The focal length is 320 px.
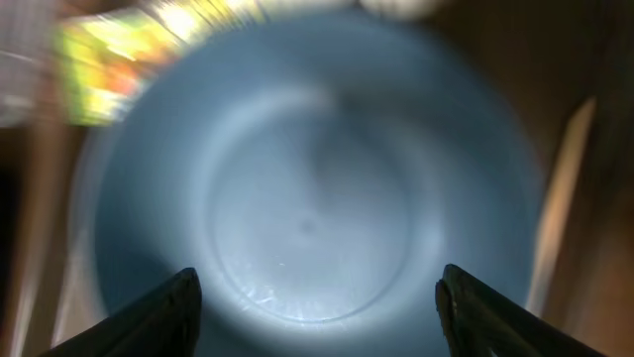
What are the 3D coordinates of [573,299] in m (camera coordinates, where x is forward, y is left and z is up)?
(0.174, -0.142, -0.067)

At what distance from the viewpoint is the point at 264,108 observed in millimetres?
180

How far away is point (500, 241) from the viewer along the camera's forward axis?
0.174 meters

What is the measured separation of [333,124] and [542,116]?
0.366 feet

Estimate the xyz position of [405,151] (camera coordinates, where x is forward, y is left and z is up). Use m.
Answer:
(0.176, -0.050, 0.014)

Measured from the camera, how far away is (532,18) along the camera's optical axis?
0.168m

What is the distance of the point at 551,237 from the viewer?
172 mm

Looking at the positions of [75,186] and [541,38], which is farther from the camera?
[75,186]

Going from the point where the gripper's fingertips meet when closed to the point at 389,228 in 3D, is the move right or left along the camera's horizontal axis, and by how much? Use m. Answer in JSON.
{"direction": "right", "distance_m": 0.042}

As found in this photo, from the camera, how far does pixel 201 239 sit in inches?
7.29

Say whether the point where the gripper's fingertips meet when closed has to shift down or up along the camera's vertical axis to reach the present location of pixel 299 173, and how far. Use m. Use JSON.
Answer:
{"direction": "up", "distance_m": 0.037}

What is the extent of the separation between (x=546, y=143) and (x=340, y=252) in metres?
0.125

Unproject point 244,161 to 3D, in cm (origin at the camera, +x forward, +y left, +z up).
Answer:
(18.2, 3.9, 0.9)

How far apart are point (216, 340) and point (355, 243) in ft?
0.314

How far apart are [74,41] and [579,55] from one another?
26.6cm

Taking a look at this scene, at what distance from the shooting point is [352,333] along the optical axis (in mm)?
182

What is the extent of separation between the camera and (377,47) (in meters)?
0.174

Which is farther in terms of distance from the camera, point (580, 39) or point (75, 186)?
point (75, 186)

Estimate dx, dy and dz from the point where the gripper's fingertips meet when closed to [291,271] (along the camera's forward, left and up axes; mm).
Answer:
(88, 12, -19)

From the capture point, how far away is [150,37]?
0.171 metres

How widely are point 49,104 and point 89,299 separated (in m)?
0.119

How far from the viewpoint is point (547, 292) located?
6.82 inches

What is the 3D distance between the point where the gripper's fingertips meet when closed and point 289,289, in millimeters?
94

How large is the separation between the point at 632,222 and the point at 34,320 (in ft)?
1.134
